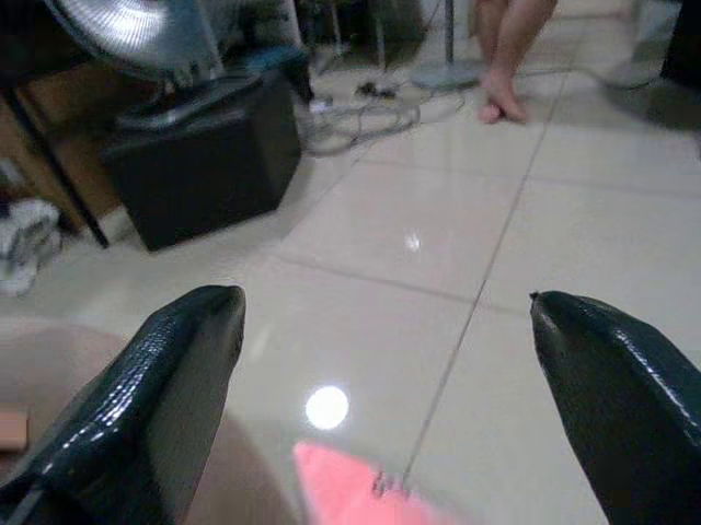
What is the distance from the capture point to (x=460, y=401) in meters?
0.756

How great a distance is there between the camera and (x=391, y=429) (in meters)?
0.736

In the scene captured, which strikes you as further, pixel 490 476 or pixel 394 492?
pixel 490 476

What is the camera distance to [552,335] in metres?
0.096

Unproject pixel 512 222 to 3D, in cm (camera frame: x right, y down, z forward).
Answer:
(38.0, -9.9, 108.4)

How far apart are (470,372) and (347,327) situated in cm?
25.0

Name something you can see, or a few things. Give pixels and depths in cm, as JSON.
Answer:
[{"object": "pink pillow", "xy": [351, 493], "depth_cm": 34.3}]

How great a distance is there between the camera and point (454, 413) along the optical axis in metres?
0.742

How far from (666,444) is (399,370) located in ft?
2.538

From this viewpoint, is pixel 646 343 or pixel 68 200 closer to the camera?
pixel 646 343

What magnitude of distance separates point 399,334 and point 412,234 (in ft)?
1.010

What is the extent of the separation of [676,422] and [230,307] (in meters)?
0.078

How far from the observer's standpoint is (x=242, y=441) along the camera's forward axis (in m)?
0.373

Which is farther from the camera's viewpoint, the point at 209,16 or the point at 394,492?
the point at 209,16

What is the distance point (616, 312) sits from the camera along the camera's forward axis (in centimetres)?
7.9

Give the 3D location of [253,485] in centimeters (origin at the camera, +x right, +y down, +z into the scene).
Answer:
(-7.7, 16.9, 34.1)

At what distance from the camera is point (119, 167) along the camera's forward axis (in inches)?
40.44

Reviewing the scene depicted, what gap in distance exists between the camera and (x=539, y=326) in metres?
0.104
